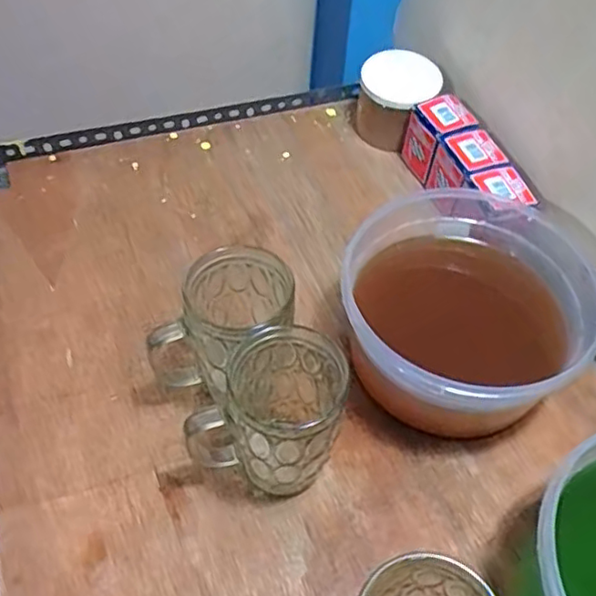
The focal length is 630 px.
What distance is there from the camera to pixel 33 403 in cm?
51.4

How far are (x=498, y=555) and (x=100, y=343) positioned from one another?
14.24 inches

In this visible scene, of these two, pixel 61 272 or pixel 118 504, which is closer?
pixel 118 504

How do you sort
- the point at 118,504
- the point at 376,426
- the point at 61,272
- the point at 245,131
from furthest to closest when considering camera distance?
the point at 245,131 → the point at 61,272 → the point at 376,426 → the point at 118,504

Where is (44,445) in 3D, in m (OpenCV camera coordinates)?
(-0.200, 0.116, 0.498)

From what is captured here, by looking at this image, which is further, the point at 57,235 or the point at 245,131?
the point at 245,131

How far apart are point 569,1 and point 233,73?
0.54m

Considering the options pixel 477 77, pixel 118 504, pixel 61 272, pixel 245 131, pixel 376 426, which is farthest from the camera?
pixel 245 131

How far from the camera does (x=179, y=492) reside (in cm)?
47.1

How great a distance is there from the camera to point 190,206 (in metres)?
0.66

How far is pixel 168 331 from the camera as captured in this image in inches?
17.34

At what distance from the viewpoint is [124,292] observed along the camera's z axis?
0.57m

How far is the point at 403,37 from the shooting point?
0.78 m

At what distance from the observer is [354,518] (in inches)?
18.49

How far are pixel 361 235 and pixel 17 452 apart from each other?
1.036ft

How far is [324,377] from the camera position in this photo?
17.70 inches

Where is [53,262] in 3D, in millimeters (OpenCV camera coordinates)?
(-232, -34, 599)

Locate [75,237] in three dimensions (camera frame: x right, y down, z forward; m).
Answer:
(-0.220, -0.060, 0.624)

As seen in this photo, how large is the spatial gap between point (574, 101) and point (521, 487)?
329 millimetres

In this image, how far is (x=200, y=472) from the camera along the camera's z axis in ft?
1.57

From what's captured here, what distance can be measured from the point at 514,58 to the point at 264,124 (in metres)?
0.28

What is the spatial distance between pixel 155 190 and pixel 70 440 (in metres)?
0.28

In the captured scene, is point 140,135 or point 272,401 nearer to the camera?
point 272,401
